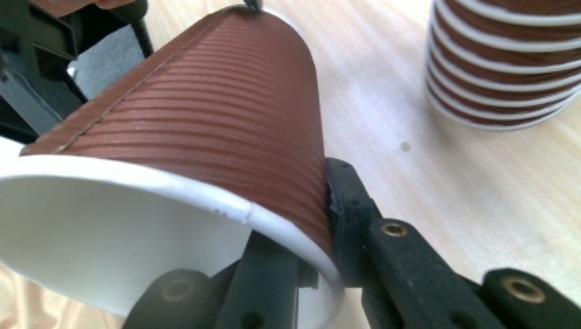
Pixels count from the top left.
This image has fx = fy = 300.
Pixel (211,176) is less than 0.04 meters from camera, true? No
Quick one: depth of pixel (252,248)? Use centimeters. Estimated at 6.7 centimeters.
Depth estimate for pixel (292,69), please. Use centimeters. It's about 13.8 centimeters away.
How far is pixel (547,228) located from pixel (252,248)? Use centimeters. Best guess: 17.5 centimeters.
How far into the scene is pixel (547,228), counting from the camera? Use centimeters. I'd say 16.0 centimeters.
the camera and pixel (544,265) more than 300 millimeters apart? No
